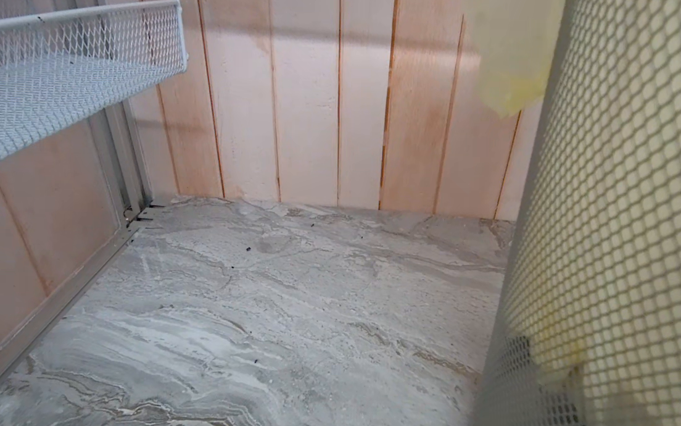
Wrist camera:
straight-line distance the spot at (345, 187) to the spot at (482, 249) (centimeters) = 16.9
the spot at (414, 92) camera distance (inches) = 17.3
